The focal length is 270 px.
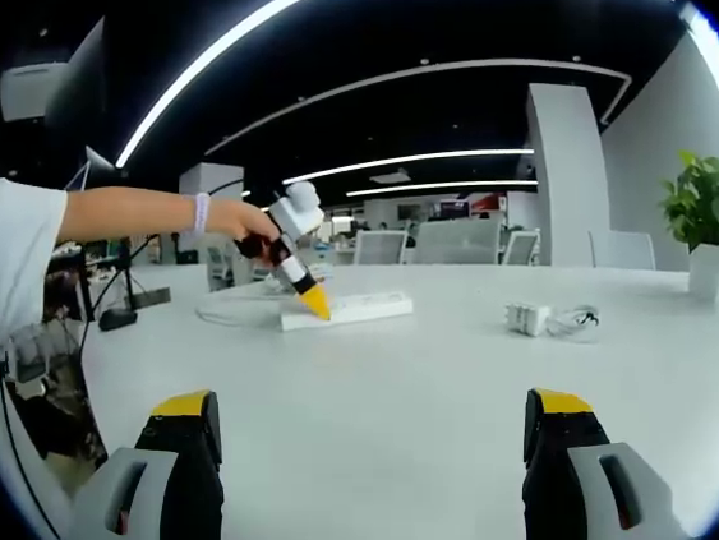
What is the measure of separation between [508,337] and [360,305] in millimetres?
215

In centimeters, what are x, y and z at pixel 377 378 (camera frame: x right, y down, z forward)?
(1.6, 9.8, 23.0)

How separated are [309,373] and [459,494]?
0.596 ft

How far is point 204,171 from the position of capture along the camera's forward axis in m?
3.961

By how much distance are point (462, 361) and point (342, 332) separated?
170 mm

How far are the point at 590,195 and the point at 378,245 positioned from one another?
2.177 m

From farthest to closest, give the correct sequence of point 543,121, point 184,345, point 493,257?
point 543,121 > point 493,257 > point 184,345

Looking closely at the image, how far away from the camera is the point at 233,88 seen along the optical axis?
94.19 inches

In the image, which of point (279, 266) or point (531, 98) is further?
point (531, 98)

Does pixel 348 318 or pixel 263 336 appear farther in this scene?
pixel 348 318

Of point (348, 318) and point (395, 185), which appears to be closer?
point (348, 318)

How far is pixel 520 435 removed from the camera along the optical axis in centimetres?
12.6

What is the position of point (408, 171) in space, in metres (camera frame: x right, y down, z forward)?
(0.866, -1.794, 4.634)

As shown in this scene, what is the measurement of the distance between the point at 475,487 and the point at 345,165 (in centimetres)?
500.6

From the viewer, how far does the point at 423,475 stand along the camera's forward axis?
0.368 feet

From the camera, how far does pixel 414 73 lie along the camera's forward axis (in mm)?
2216

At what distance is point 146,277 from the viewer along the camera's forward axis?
1637mm

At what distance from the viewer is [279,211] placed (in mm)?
368

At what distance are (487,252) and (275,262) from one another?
1.034 meters

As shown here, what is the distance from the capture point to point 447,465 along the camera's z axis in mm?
117

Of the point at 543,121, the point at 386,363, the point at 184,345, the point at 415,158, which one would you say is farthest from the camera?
the point at 415,158

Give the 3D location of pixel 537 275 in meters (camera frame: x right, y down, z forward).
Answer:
(0.557, 0.012, 0.719)

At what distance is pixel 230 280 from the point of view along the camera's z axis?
3.914 meters
